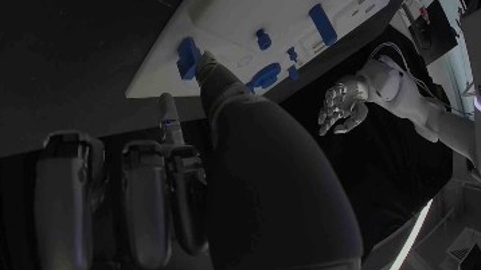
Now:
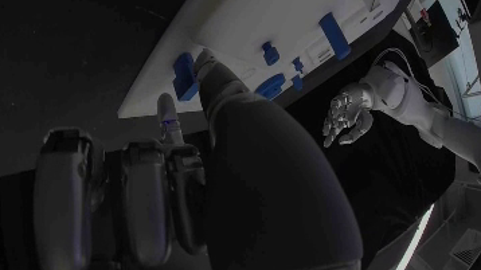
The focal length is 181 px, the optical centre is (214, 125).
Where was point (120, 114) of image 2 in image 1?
[127, 95]
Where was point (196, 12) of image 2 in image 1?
[198, 1]
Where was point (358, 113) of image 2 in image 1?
[353, 104]
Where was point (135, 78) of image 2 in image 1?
[142, 60]
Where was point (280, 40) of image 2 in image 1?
[272, 28]
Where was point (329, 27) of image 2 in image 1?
[319, 18]
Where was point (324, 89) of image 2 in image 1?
[321, 83]
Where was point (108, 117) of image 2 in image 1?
[115, 97]
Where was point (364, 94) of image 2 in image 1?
[359, 86]
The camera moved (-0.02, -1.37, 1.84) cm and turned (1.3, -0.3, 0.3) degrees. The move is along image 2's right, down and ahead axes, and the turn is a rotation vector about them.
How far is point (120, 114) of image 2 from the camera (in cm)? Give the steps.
Match in image 1: (127, 95)
Lens distortion: too large to triangulate
Estimated depth ≈ 17.5 cm
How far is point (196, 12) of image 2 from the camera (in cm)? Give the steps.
Match in image 1: (198, 1)
Lens distortion: too large to triangulate
Estimated depth ≈ 10.3 cm
